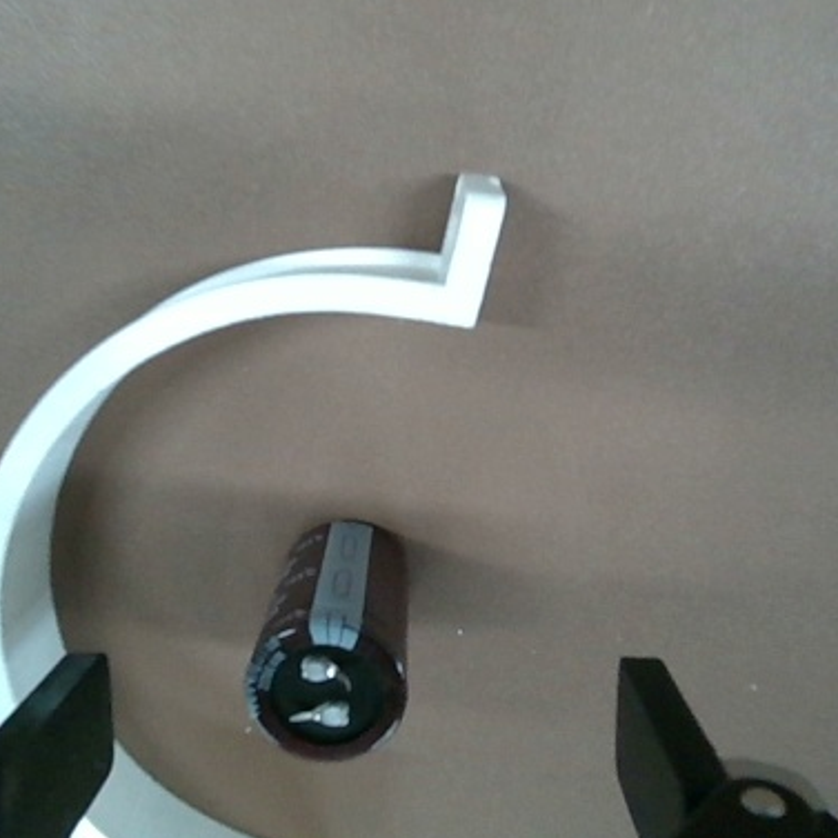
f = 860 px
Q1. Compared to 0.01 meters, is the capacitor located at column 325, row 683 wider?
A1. Yes

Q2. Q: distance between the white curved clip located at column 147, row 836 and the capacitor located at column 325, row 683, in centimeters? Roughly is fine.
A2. Close to 8 centimeters.

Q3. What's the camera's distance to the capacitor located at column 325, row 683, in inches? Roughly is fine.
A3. Roughly 6 inches from the viewpoint.

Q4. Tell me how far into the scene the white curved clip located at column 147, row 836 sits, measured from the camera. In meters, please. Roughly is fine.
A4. It's about 0.20 meters away.

